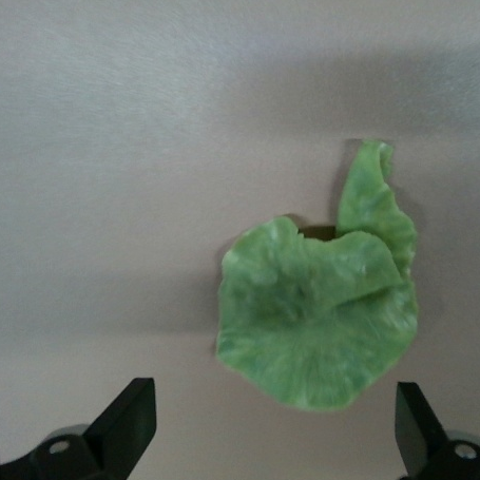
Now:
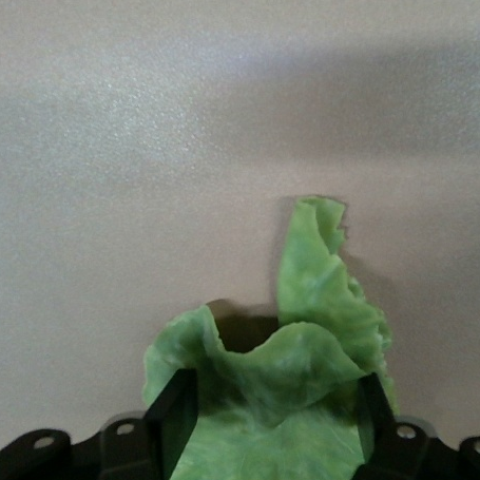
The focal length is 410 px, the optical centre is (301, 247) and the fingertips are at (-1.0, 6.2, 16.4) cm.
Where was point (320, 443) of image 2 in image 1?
[352, 332]
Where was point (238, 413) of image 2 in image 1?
[300, 299]
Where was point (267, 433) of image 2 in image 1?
[316, 318]
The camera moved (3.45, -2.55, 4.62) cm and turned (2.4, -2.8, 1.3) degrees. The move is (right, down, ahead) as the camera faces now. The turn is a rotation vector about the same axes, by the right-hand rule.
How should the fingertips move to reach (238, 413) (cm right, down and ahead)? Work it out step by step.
Match in image 1: (300, 299)
Lens distortion: small
With the camera's turn undone = (300, 299) rotated by (-2.4, 2.8, -1.3) degrees = (321, 316)
Shift in y = 316 - 413 = -97 px
Pixels from centre = 316 - 247 = 69 px
Depth = (focal length * move down - pixels from centre * move ahead) / shift = (410 * (-2.55) - 69 * 4.62) / (-97) = (-1045.5 - 318.78) / (-97) = -1364.28 / (-97) = 14.1 cm
Right of the camera = (x - centre x) * depth / focal length = (238 - 301) * 14.1 / 410 = -2.2 cm
Down from the camera = (y - centre y) * depth / focal length = (413 - 247) * 14.1 / 410 = 5.7 cm
From the fingertips = (right, down, depth) - fingertips = (-2.2, 5.7, 14.1) - (-1.0, 6.2, 16.4) = (-1.2, -0.5, -2.3) cm
Between the fingers? yes
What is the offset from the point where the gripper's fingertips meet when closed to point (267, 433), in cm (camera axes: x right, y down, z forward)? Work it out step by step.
Match in image 1: (316, 318)
Lens distortion: small
With the camera's turn undone = (316, 318) rotated by (-2.4, 2.8, -1.3) degrees = (338, 335)
Shift in y = 335 - 433 = -98 px
Pixels from centre = 335 - 247 = 88 px
Depth = (focal length * move down - pixels from centre * move ahead) / shift = (410 * (-2.55) - 88 * 4.62) / (-98) = (-1045.5 - 406.56) / (-98) = -1452.06 / (-98) = 14.8 cm
Right of the camera = (x - centre x) * depth / focal length = (267 - 301) * 14.8 / 410 = -1.2 cm
Down from the camera = (y - centre y) * depth / focal length = (433 - 247) * 14.8 / 410 = 6.7 cm
From the fingertips = (right, down, depth) - fingertips = (-1.2, 6.7, 14.8) - (-1.0, 6.2, 16.4) = (-0.2, 0.5, -1.6) cm
Between the fingers? yes
